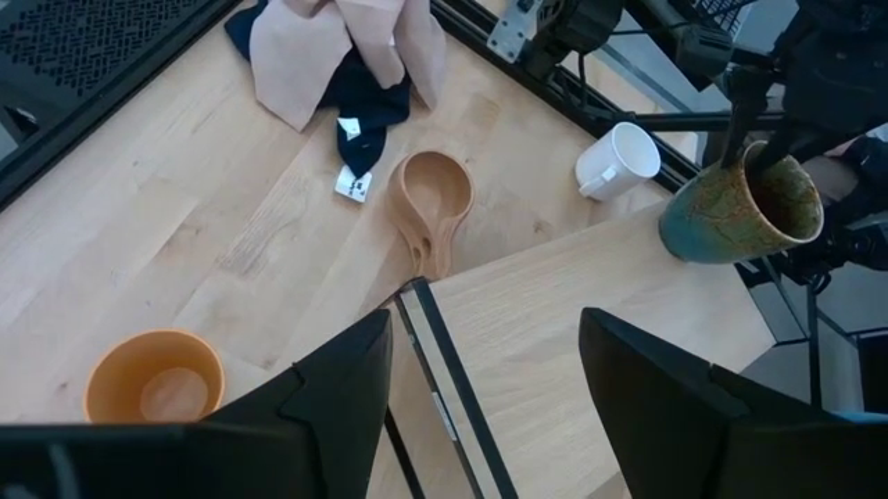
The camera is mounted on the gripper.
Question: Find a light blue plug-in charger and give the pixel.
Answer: The camera can't see the light blue plug-in charger from here.

Question: What's the physical length of the white mug?
Answer: It comes to about 4.6 inches.

Question: Can you tell how far the orange cup is from the camera?
Answer: The orange cup sits about 14.4 inches away.

